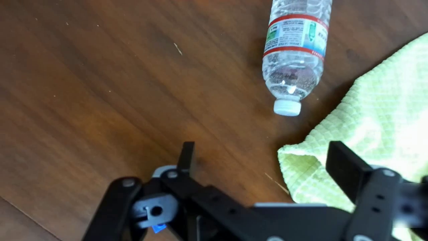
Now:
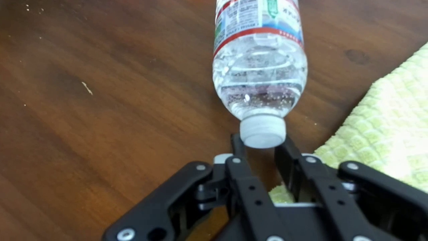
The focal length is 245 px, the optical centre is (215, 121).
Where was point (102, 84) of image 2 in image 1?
[188, 48]
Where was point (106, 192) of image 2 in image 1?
[196, 125]
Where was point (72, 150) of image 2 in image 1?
[173, 95]
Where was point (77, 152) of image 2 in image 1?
[176, 97]
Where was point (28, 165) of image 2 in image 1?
[146, 102]
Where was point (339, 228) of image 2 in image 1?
on the gripper
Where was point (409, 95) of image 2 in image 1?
[373, 92]
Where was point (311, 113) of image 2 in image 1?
[316, 91]
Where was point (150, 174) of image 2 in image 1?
[221, 117]
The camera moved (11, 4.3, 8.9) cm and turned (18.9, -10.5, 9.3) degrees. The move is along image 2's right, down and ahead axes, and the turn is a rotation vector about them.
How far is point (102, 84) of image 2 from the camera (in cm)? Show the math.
Match in image 1: (188, 48)
Lens distortion: small
Without the rotation = (188, 48) rotated by (-18.9, 10.5, -9.3) degrees = (229, 132)
Shift in x = 229 - 102 = 127 px
Pixels from centre = 229 - 215 = 14 px
Depth = (focal length × move right - pixels from centre × move ahead) / shift = (245 × 11 - 14 × 8.9) / 127 = (2695 - 124.6) / 127 = 2570.4 / 127 = 20.2 cm
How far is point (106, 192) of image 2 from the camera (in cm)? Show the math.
Match in image 1: (196, 125)
Lens distortion: small
Without the rotation = (196, 125) rotated by (-18.9, 10.5, -9.3) degrees = (249, 209)
Shift in x = 249 - 106 = 143 px
Pixels from centre = 249 - 215 = 34 px
Depth = (focal length × move right - pixels from centre × move ahead) / shift = (245 × 11 - 34 × 8.9) / 143 = (2695 - 302.6) / 143 = 2392.4 / 143 = 16.7 cm
